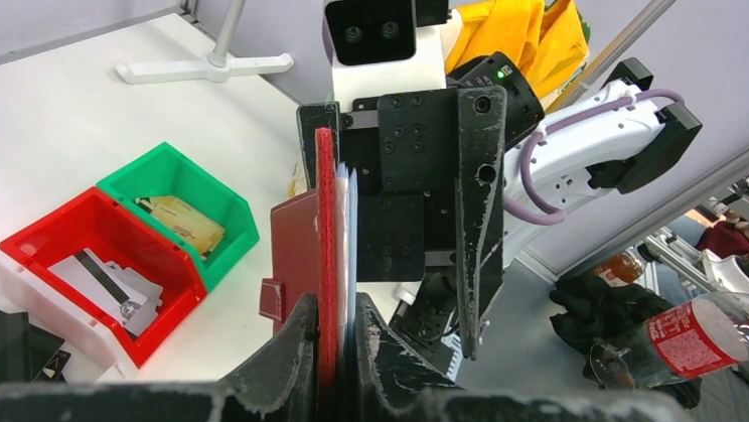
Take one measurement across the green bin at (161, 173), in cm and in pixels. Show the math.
True span ~ 18.1 cm
Edge pixels: (136, 160), (239, 257)
Span in pixels = sqrt((239 - 136)**2 + (257 - 160)**2) = 141 px
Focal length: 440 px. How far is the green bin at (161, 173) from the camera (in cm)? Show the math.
Depth = focal length * true span / span in pixels = 440 * 18.1 / 141 = 56.5 cm
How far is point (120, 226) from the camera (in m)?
0.516
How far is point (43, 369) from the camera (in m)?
0.435
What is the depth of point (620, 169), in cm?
44.6
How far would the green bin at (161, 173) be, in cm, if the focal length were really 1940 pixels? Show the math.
Depth = focal length * true span / span in pixels = 1940 * 18.1 / 141 = 249.0 cm
